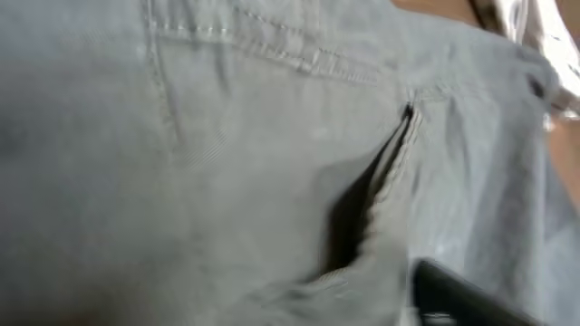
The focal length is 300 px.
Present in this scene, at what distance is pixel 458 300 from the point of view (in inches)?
2.66

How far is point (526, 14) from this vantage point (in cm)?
42.9

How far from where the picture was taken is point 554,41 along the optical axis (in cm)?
47.0

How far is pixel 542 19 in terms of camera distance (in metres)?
0.435

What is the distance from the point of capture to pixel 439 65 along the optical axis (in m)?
0.311

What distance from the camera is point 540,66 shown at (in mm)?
426

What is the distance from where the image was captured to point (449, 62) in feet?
1.062

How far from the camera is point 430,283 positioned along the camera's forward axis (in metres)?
0.079
